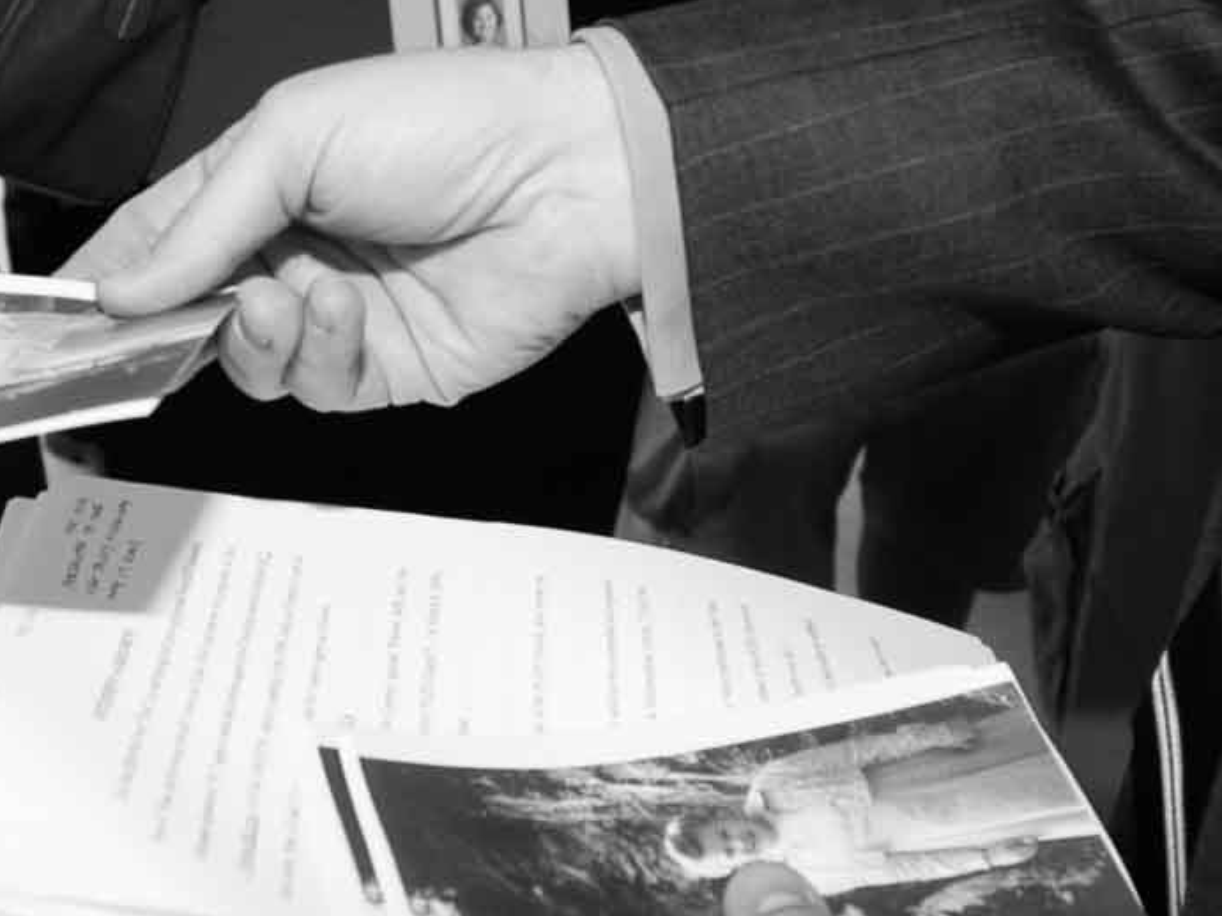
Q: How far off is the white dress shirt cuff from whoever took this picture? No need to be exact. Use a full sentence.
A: The white dress shirt cuff has a depth from the camera of 51 centimeters.
